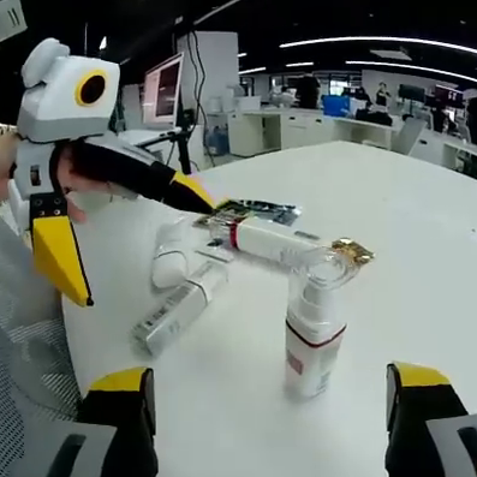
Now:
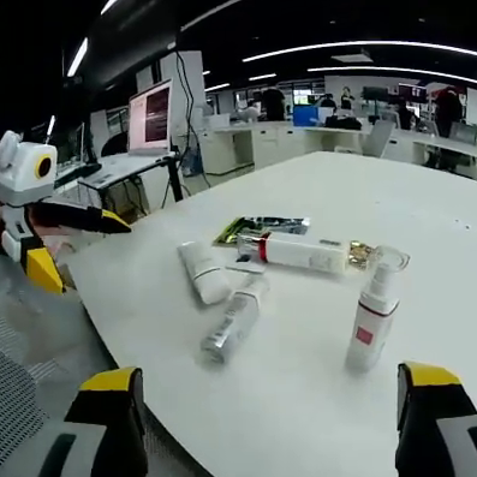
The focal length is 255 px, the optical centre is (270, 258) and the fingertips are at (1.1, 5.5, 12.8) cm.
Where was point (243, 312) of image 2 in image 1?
[181, 303]
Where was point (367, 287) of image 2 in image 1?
[295, 306]
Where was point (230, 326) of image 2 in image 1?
[164, 316]
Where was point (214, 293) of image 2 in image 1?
[165, 277]
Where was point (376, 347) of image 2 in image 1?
[313, 377]
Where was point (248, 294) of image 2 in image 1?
[195, 284]
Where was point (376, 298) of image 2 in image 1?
[306, 323]
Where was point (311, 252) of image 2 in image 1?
[284, 245]
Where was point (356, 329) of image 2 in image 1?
[287, 352]
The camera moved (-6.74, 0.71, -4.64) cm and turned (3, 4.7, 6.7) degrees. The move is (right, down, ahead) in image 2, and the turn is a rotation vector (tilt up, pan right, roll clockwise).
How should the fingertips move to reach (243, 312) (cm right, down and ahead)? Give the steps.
Same point in image 1: (181, 303)
Lens distortion: small
Without the rotation = (181, 303) rotated by (-3, -4.7, -6.7) degrees = (163, 330)
Disparity in x = 163 - 243 = -80 px
Pixels from centre = 163 - 270 = -107 px
Depth = (focal length * move right - pixels from centre * move ahead) / disparity = (255 * (-6.74) - (-107) * (-4.64)) / (-80) = (-1718.7 - 496.48) / (-80) = -2215.18 / (-80) = 27.7 cm
Right of the camera ≈ -3.0 cm
Down from the camera ≈ 6.1 cm
From the fingertips = (right, down, depth) - fingertips = (-3.0, 6.1, 27.7) - (1.1, 5.5, 12.8) = (-4.1, 0.6, 14.9) cm
If I closed now, would that point be between the fingertips? no
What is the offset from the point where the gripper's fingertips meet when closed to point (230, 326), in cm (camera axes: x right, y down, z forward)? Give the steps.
Same point in image 1: (164, 316)
Lens distortion: too large to triangulate
Depth ≈ 25.0 cm
Right of the camera ≈ -4.1 cm
Down from the camera ≈ 6.9 cm
From the fingertips = (right, down, depth) - fingertips = (-4.1, 6.9, 25.0) - (1.1, 5.5, 12.8) = (-5.2, 1.4, 12.2) cm
If I closed now, would that point be between the fingertips? no
